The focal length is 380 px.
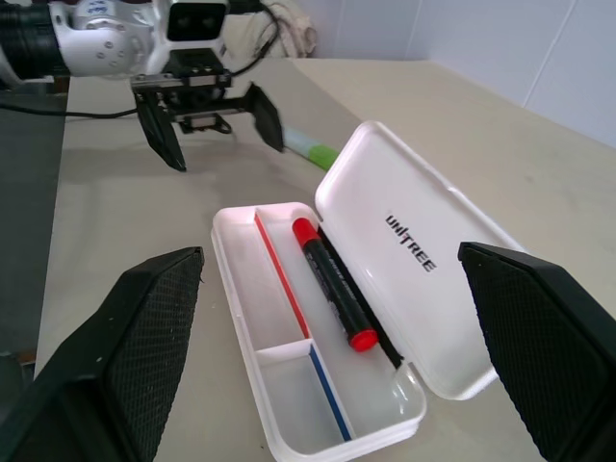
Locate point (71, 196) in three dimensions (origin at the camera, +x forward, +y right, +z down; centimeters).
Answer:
(33.9, -21.0, -3.0)

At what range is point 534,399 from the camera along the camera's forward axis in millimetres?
70

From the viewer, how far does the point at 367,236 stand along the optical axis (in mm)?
292

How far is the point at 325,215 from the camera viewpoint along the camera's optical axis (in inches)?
13.07

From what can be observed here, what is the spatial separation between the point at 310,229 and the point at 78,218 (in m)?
0.196

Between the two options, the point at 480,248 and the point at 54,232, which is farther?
the point at 54,232

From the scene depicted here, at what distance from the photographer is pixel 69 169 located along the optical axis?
371mm

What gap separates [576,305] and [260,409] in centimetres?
17.3

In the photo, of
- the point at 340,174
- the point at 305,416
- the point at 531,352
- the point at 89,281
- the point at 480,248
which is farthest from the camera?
the point at 340,174

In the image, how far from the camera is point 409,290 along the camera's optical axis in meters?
0.253

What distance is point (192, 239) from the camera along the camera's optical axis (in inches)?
12.50

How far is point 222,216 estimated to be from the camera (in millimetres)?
315

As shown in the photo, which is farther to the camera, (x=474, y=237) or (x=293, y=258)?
(x=293, y=258)

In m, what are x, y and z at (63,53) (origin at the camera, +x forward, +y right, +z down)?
(0.307, -0.197, -0.145)

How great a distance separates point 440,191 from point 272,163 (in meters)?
0.229

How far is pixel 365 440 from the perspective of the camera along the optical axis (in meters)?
0.185

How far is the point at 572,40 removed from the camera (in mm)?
698

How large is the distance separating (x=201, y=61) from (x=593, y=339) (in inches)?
11.97

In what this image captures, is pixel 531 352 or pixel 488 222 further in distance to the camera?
pixel 488 222

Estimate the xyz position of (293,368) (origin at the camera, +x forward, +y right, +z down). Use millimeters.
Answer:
(226, -6, 82)

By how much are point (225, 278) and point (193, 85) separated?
0.496ft

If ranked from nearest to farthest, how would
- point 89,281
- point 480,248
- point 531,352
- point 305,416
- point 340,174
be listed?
point 531,352 → point 480,248 → point 305,416 → point 89,281 → point 340,174

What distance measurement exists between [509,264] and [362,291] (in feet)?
0.645
